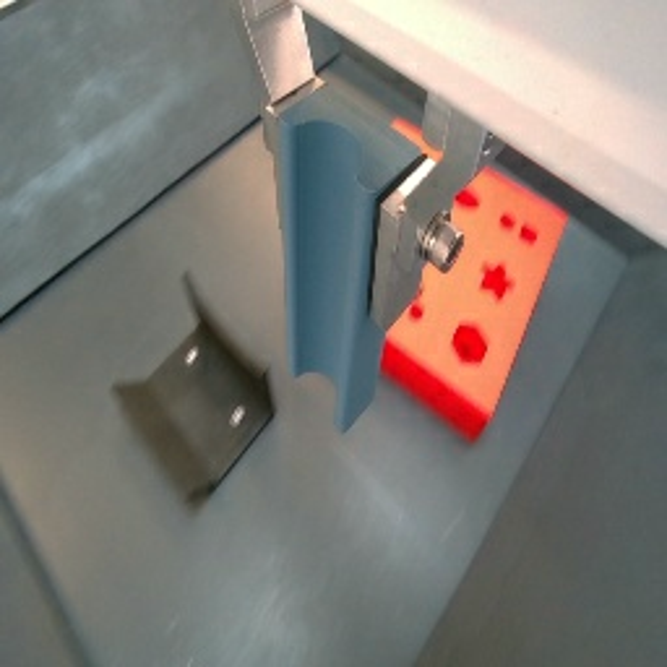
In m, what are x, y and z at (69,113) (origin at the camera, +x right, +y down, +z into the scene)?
(-0.309, -0.199, 0.484)

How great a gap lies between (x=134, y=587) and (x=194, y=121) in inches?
17.21

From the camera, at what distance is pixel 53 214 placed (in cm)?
47.9

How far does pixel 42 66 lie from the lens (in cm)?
47.0

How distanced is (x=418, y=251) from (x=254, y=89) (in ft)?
1.863

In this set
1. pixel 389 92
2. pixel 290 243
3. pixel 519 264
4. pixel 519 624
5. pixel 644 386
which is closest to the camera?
pixel 290 243

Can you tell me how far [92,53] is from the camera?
49.5 cm

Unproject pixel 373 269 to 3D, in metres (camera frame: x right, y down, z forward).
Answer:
(0.014, -0.014, 0.121)

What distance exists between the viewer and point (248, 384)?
0.417m

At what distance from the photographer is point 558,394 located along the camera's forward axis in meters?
0.431

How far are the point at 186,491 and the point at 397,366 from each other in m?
0.219

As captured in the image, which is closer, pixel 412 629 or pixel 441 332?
pixel 412 629

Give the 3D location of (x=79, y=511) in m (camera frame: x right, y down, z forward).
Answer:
(-0.232, 0.126, 0.379)

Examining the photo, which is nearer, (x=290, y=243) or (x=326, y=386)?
(x=290, y=243)

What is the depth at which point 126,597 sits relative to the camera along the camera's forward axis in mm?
350

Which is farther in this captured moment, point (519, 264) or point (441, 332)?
point (519, 264)

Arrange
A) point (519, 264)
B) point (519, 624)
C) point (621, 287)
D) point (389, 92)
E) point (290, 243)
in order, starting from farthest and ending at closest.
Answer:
point (389, 92) → point (621, 287) → point (519, 264) → point (519, 624) → point (290, 243)

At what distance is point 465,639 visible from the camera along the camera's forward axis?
31.5cm

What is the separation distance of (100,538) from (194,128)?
0.400 m

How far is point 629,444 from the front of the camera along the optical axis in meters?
0.341

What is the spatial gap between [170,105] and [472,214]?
15.94 inches

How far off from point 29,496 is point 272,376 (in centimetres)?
24.5

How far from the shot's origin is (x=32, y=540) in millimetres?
369
